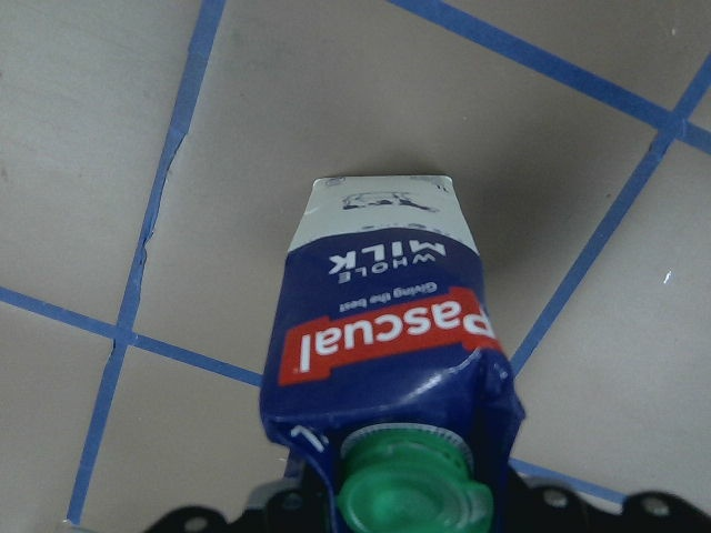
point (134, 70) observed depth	10 inches
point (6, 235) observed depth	12 inches
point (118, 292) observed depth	12 inches
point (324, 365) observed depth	5 inches
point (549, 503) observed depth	4 inches
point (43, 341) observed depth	13 inches
